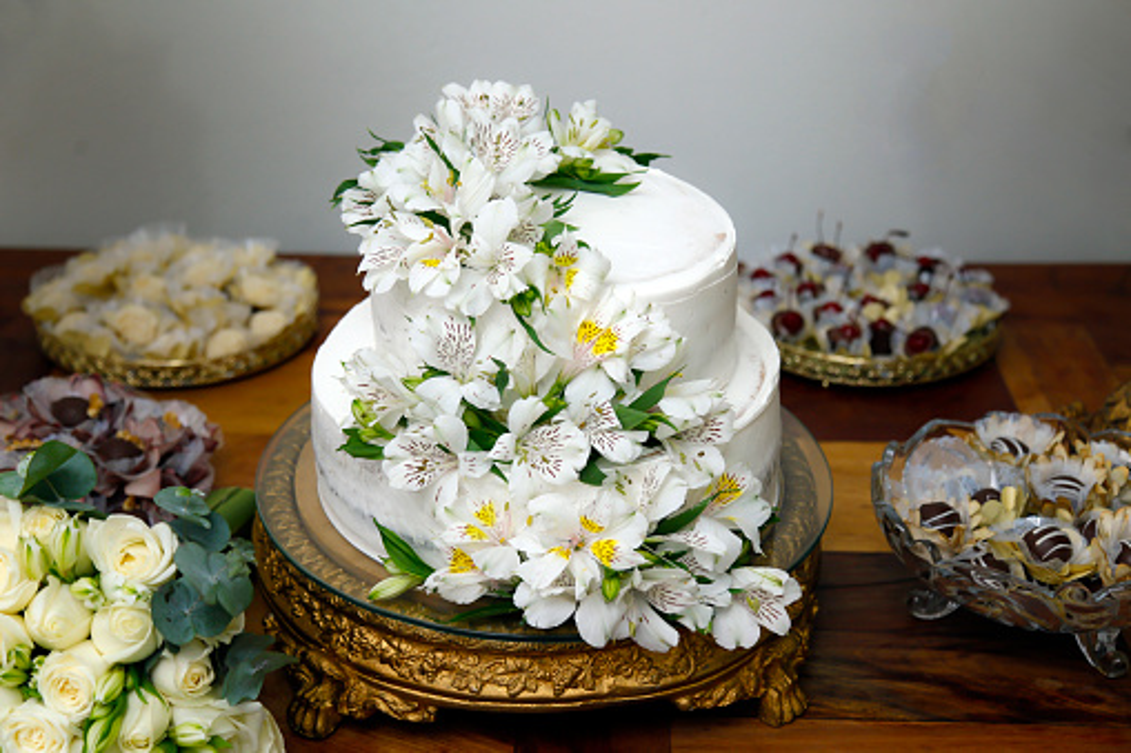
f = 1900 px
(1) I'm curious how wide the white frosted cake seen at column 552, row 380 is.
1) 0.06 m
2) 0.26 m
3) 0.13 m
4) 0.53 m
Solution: 2
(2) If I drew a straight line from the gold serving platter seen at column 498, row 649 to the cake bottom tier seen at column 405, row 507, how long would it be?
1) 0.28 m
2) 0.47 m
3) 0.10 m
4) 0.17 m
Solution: 3
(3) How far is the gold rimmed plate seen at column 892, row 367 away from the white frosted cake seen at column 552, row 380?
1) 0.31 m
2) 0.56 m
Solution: 2
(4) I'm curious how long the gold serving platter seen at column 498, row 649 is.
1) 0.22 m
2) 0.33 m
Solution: 2
